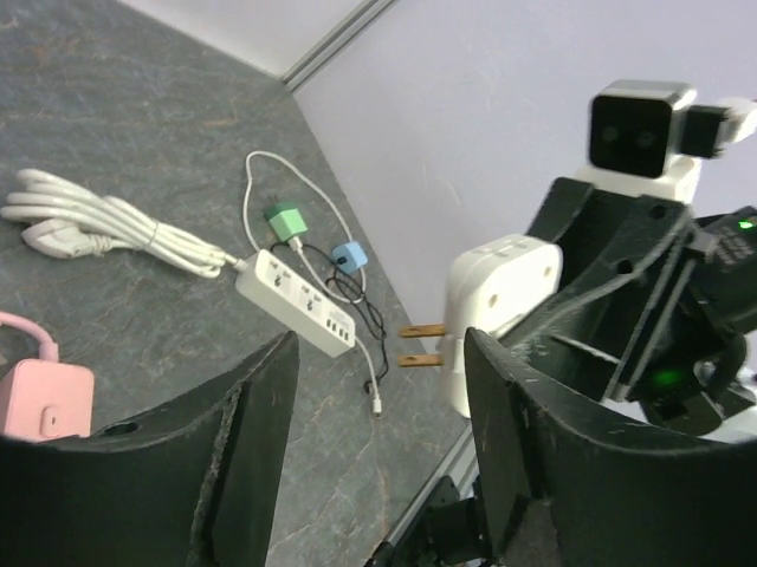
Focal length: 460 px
the white power strip at [269, 282] forward separation from fingertips along the gripper's pointing direction: 23 cm.
sideways move to the white power strip at [269, 282]: Left by 12 cm.
